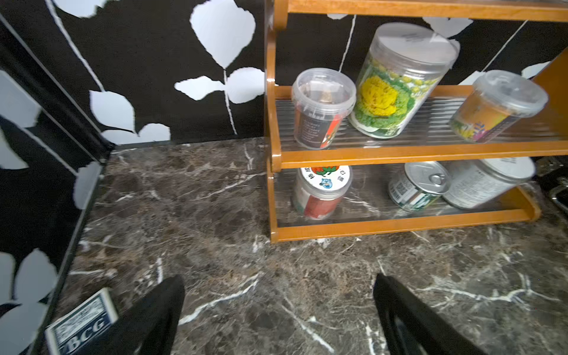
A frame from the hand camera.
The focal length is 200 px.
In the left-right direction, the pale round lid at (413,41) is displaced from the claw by 14.0 centimeters right.
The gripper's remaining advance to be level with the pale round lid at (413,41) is 18.0 centimeters.
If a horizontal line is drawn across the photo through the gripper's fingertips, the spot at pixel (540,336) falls below it.
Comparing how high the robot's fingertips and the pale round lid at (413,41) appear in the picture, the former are lower.
